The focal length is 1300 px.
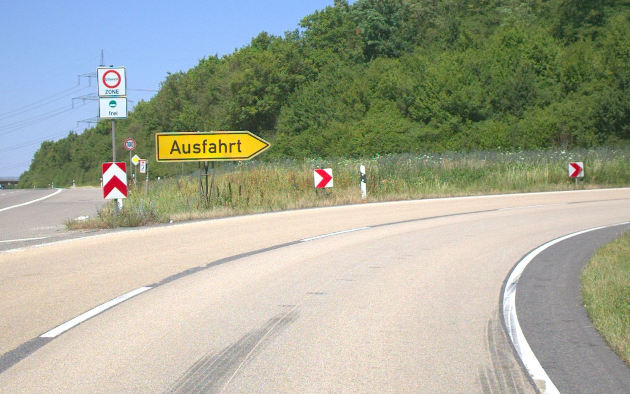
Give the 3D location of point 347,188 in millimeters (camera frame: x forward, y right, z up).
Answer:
(35386, 891, 227)

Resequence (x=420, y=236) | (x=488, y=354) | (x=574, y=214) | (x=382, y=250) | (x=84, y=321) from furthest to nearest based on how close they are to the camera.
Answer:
1. (x=574, y=214)
2. (x=420, y=236)
3. (x=382, y=250)
4. (x=84, y=321)
5. (x=488, y=354)

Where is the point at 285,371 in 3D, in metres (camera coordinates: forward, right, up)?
(9.10, -0.21, -1.21)

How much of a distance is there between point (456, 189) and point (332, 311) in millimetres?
27132

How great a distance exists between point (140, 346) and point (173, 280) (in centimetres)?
489

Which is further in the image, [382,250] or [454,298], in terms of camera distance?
[382,250]

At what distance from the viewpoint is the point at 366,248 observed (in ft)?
64.9

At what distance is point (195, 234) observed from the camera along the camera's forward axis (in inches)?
892

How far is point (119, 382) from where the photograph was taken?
8634mm

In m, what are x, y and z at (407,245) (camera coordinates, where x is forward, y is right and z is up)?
(20.48, 1.45, -0.76)

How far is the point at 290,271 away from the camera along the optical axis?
53.2 feet

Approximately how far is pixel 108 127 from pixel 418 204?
9.03 meters

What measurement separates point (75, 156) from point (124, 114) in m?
1.37

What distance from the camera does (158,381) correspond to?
28.7 feet

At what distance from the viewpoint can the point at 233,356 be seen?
383 inches

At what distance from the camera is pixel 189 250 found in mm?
19324

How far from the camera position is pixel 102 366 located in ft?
30.2

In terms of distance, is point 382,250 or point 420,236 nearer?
point 382,250

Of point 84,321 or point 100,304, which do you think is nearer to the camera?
point 84,321

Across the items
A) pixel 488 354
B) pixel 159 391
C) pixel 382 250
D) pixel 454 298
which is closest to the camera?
pixel 159 391

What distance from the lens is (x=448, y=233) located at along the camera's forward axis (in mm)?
23331

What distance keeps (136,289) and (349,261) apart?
4.23 meters

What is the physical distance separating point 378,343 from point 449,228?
548 inches
